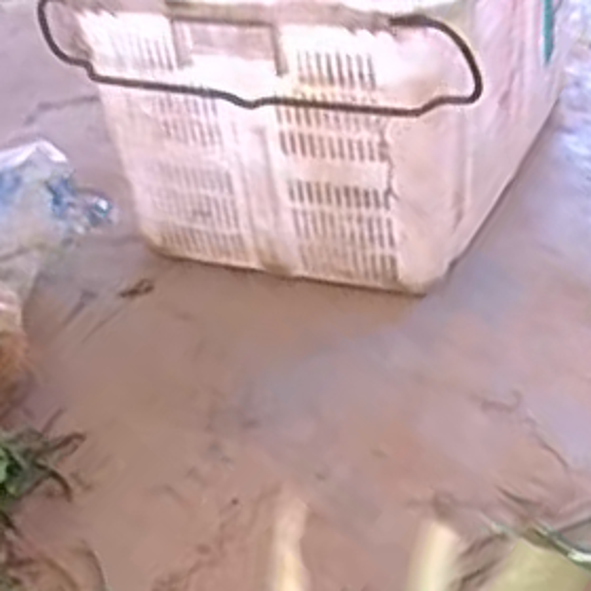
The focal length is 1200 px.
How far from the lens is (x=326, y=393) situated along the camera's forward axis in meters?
1.201

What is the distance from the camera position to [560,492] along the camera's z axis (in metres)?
1.060

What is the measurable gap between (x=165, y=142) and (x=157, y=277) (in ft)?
0.533

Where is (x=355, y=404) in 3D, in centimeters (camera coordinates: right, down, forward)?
(5.9, 10.7, 117.6)

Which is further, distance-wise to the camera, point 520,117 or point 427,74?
point 520,117

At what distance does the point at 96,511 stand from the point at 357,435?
25.5 centimetres

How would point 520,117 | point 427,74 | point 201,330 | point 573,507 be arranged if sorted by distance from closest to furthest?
point 573,507, point 427,74, point 201,330, point 520,117

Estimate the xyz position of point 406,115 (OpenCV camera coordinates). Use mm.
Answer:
(113, -184, 1224)

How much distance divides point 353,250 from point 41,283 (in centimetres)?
37.4

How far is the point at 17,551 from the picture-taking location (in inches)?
42.92

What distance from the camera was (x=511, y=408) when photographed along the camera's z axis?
115.3cm

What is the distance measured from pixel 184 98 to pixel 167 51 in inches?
2.46

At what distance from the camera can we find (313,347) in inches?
49.73

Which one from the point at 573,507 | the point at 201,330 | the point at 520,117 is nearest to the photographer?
the point at 573,507

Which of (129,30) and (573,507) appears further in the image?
(129,30)

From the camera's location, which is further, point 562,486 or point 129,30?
point 129,30

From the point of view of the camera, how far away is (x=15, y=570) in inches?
41.98

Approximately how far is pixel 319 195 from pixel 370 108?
0.130 m

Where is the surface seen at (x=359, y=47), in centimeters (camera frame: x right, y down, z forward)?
(6.4, -24.6, 119.6)

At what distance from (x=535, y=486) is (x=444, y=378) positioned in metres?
0.166

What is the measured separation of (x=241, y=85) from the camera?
1284 mm

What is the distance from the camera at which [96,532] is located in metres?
1.118

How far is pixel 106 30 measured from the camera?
1309 millimetres
